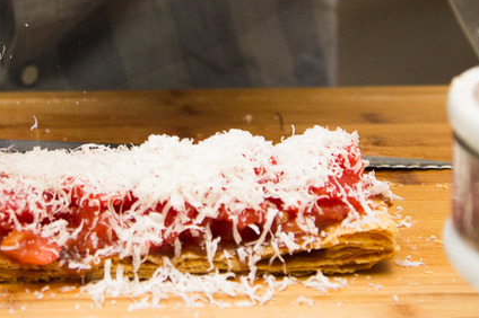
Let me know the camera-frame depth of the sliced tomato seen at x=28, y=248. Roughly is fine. Approximately 54 centimetres.
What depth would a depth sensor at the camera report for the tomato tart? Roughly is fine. I'd say 56 centimetres.
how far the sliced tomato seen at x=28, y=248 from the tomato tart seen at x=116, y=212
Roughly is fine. Just about 4 centimetres.
